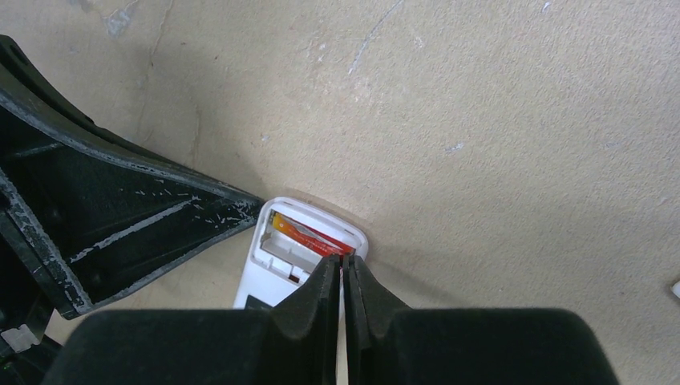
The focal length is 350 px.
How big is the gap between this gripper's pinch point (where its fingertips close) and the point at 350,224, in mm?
22

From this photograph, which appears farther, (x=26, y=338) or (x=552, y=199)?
(x=552, y=199)

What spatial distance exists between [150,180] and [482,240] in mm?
140

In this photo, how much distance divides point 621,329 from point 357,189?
12.2 cm

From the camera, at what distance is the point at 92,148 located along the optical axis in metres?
0.120

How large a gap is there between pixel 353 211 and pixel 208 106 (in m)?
0.094

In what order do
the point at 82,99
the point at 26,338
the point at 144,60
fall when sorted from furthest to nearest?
1. the point at 82,99
2. the point at 144,60
3. the point at 26,338

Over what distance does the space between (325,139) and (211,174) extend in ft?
0.230

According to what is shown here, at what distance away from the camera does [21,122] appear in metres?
0.109

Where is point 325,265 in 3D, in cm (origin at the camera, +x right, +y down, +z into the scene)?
(-0.8, 2.5, 12.6)

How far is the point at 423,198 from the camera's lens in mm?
153

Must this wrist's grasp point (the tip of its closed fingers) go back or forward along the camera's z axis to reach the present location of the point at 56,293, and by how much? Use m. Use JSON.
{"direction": "back", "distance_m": 0.026}

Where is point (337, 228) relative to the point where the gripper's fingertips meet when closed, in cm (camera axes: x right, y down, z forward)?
(-0.2, -1.2, 1.3)

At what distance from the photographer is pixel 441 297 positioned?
160 mm

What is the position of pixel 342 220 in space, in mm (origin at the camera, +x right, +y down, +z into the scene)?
(-2, 11, 166)

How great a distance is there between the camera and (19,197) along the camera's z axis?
0.109 m

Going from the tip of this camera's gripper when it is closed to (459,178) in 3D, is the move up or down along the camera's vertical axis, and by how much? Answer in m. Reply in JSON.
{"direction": "up", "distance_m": 0.034}

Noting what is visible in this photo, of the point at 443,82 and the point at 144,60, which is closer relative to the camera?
the point at 443,82

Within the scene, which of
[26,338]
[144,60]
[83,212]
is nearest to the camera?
[26,338]

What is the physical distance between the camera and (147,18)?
0.182 m

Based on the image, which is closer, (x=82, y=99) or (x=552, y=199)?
(x=552, y=199)

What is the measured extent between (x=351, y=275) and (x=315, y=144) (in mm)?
72

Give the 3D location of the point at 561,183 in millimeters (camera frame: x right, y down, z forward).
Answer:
(83, -5, 134)

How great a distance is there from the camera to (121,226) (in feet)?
0.451

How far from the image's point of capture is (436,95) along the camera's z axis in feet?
0.468

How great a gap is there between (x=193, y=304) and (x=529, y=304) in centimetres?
18.7

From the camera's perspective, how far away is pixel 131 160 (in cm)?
13.0
